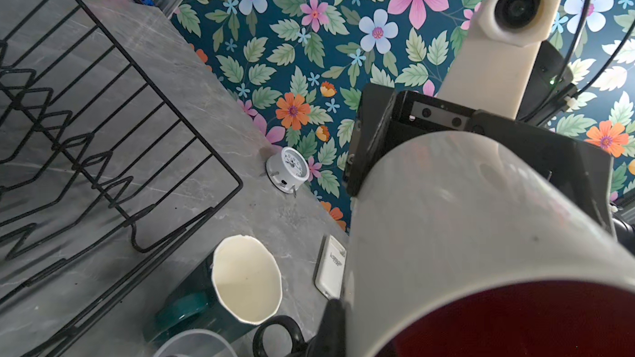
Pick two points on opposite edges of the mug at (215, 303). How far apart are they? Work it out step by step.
Physical size ≈ 7.2 cm
Opposite edges: (187, 275), (245, 333)
Size in pixels = √((245 - 187)² + (333 - 275)²) = 82 px
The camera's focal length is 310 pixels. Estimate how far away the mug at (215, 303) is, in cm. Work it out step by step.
Distance from the camera = focal length × physical size / size in pixels = 310 × 7.2 / 82 = 27.2 cm
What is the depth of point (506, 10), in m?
0.16
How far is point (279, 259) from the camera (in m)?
0.51
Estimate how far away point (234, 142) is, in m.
0.60
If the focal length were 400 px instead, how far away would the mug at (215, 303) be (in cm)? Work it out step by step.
Distance from the camera = focal length × physical size / size in pixels = 400 × 7.2 / 82 = 35.1 cm
